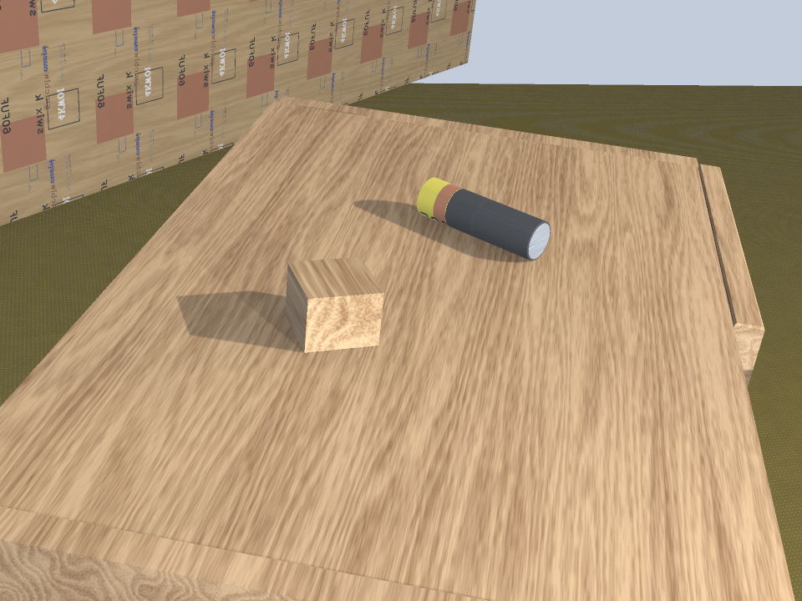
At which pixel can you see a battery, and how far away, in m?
(484, 219), 0.539 m

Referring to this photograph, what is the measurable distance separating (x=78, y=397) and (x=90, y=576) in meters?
0.09

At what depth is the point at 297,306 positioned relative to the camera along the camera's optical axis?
1.459 ft

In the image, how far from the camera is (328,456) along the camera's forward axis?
38.1 centimetres

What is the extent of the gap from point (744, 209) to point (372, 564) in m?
4.14

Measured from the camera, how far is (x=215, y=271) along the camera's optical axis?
1.621 ft

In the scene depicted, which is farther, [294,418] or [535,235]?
[535,235]

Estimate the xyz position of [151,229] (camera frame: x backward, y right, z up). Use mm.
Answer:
(-3549, -823, 236)

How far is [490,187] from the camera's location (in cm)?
61.7

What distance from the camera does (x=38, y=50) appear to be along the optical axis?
10.965 feet

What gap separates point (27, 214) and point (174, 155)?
2.200ft

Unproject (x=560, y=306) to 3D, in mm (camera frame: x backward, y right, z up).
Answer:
(-498, 74, -3)

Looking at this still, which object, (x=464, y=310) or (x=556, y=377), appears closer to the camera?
(x=556, y=377)

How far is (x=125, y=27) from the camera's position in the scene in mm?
3607

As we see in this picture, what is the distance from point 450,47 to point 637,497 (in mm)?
5240

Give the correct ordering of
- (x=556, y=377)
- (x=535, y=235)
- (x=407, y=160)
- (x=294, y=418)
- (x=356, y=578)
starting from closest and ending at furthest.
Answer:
(x=356, y=578), (x=294, y=418), (x=556, y=377), (x=535, y=235), (x=407, y=160)

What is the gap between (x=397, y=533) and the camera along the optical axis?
0.35m

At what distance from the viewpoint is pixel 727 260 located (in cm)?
56.2
